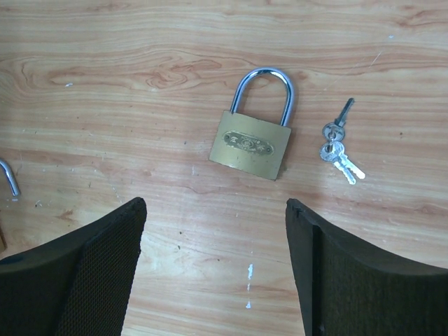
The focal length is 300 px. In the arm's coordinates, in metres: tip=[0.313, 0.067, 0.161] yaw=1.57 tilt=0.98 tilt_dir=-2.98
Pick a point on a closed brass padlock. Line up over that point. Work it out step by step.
Closed brass padlock: pixel (251, 148)
Where the gripper would land: (257, 200)
Error right in the image ≈ -0.003 m
Error up in the image ≈ 0.047 m
Image right, in the arm's axes = (cos(yaw), sin(yaw)) = (cos(1.57), sin(1.57)) = (0.001, 1.000)
Image up, in the arm's axes = (-sin(yaw), cos(yaw)) = (-1.000, 0.001)
Move = error right × image right + error up × image up = -0.003 × (0.001, 1.000) + 0.047 × (-1.000, 0.001) = (-0.047, -0.003) m
Goal = tip + move = (0.313, 0.067) + (-0.047, -0.003) = (0.266, 0.064) m
Distance to move = √((-0.047)² + (-0.003)²) = 0.047 m
Already lined up (within 0.02 m)? 0.047 ≥ 0.02, so no
